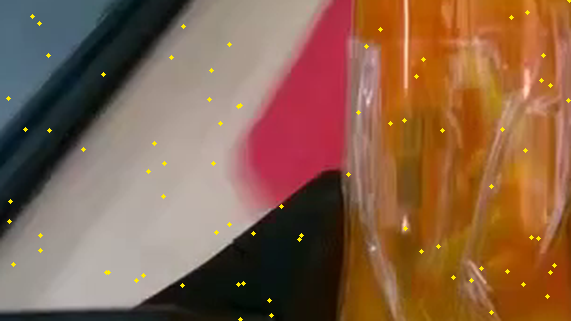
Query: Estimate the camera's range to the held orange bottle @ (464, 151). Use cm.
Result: 8.5 cm
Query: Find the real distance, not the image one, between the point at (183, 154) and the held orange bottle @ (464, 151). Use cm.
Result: 22.2 cm
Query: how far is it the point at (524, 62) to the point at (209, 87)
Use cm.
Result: 24.0 cm
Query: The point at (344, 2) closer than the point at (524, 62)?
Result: no
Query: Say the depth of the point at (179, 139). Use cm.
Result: 30.0 cm
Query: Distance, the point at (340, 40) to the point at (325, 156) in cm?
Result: 5.6 cm
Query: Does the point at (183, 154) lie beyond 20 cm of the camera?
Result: yes
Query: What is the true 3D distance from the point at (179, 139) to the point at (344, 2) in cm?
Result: 10.3 cm
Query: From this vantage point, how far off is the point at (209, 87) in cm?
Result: 31.3 cm
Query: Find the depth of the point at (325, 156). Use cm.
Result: 21.3 cm
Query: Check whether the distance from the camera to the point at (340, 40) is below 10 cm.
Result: no
